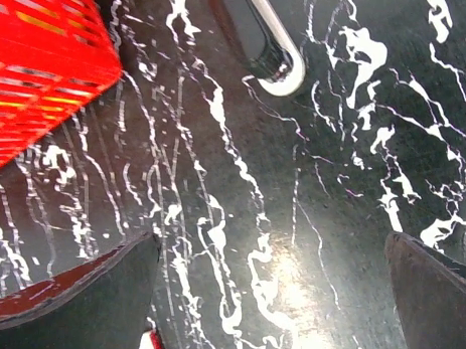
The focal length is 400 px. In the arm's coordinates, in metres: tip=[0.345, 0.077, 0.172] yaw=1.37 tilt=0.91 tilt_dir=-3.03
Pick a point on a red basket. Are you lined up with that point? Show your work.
Red basket: at (33, 53)
Going straight down, the gripper lands at: (354, 214)
Offset right in the picture ≈ -0.187 m
Offset up in the picture ≈ 0.110 m
Picture right, in the arm's axes = (cos(yaw), sin(yaw)) = (cos(1.37), sin(1.37)) = (0.199, 0.980)
Picture up, in the arm's axes = (-sin(yaw), cos(yaw)) = (-0.980, 0.199)
Move = offset right × picture right + offset up × picture up = -0.187 × (0.199, 0.980) + 0.110 × (-0.980, 0.199) = (-0.145, -0.161) m
New position = tip + move = (0.345, 0.077) + (-0.145, -0.161) = (0.200, -0.084) m
Distance to move = √((-0.145)² + (-0.161)²) = 0.217 m
Lined up (within 0.02 m)? 0.217 ≥ 0.02, so no
